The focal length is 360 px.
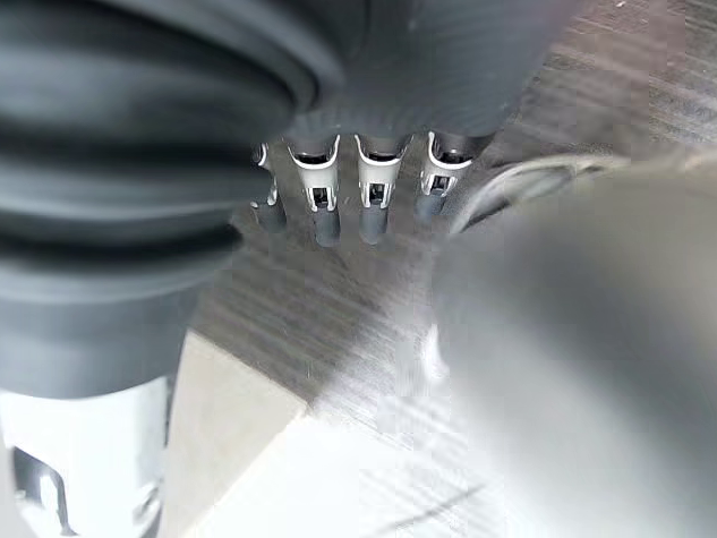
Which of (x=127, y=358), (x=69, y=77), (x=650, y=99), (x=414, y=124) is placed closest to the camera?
(x=69, y=77)

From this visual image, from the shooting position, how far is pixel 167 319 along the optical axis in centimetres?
6.3

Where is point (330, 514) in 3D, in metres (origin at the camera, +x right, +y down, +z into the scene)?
(-0.067, 0.574, 0.804)

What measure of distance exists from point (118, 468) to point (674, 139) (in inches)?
26.76

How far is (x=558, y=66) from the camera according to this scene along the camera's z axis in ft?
1.74

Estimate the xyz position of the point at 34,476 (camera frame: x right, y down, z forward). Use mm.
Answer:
(-65, 42, 66)

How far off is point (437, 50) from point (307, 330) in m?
0.68

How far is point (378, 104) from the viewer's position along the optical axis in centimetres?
8.7

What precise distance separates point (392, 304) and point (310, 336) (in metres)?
0.19

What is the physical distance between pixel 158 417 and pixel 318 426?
2.440ft

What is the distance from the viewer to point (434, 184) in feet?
0.55

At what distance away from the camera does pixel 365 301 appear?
2.197 ft

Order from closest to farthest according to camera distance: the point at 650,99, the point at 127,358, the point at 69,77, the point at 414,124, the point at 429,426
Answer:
the point at 69,77
the point at 127,358
the point at 414,124
the point at 650,99
the point at 429,426

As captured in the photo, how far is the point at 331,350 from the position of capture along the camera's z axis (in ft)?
2.35

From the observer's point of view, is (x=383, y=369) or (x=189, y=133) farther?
(x=383, y=369)

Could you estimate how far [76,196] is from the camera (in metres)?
0.04

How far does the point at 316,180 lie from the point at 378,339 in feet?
1.85

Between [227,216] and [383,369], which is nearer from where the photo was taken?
[227,216]

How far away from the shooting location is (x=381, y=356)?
685mm

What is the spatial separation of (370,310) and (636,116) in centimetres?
48.2

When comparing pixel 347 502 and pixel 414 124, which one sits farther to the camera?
pixel 347 502

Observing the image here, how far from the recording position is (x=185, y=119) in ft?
0.16

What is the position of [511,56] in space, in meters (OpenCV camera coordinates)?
(0.031, -0.044, 0.078)
